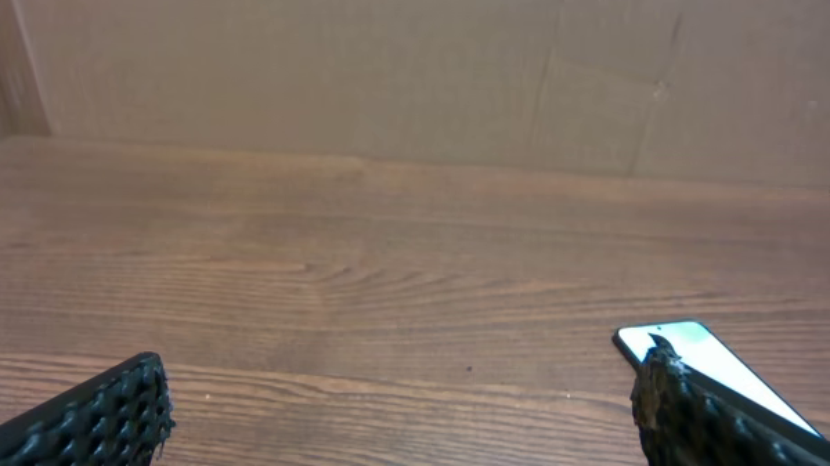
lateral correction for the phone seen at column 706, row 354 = right
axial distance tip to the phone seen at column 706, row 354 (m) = 0.175
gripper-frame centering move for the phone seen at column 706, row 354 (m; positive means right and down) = (0.230, 0.158)
